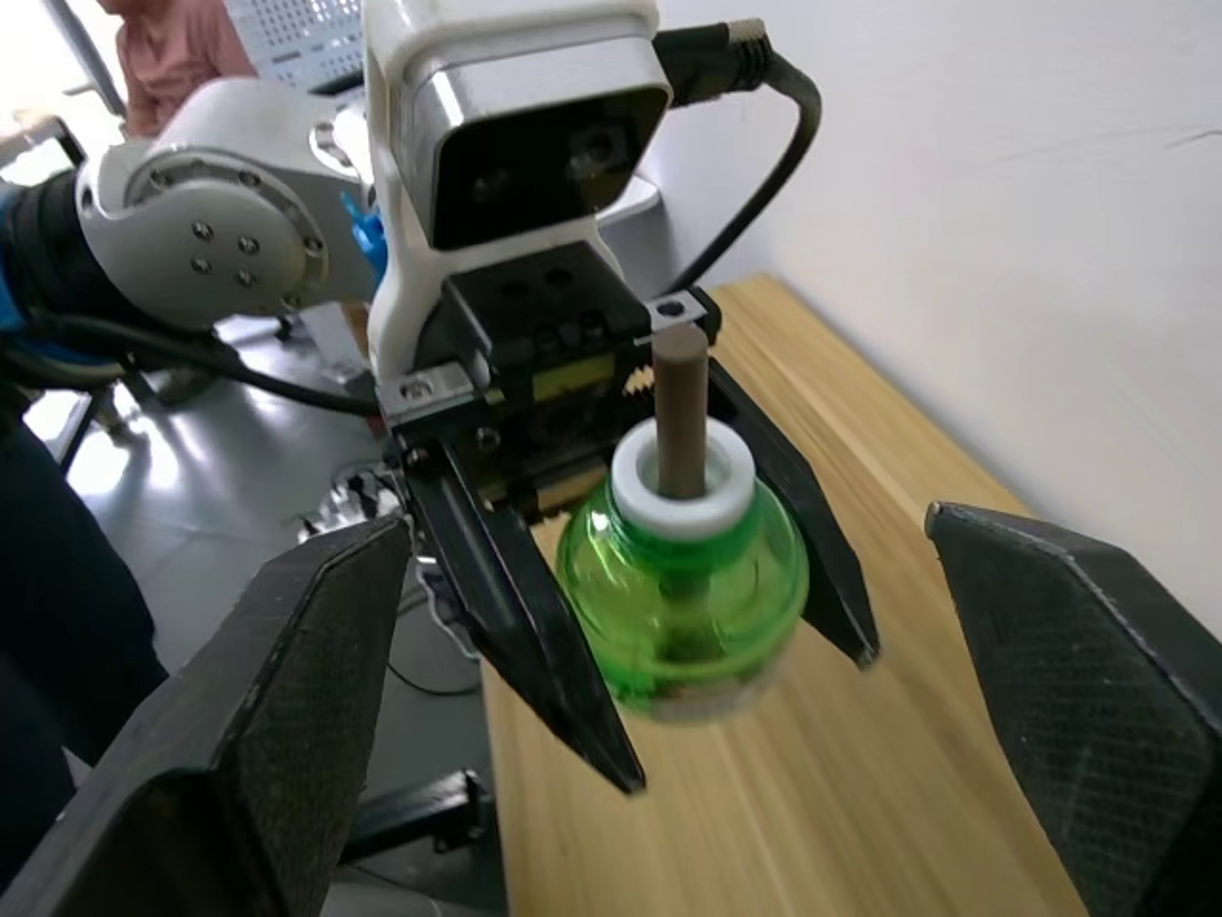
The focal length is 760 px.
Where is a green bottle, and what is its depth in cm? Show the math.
Location: (684, 591)
Endpoints: (620, 443), (747, 696)
Size in pixels = √((747 - 620)² + (696 - 443)²) = 283 px
Actual size ≈ 4.9 cm
Depth = focal length × actual size / size in pixels = 760 × 4.9 / 283 = 13.2 cm
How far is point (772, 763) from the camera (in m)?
0.349
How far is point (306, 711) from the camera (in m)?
0.069
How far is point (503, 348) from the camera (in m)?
0.144
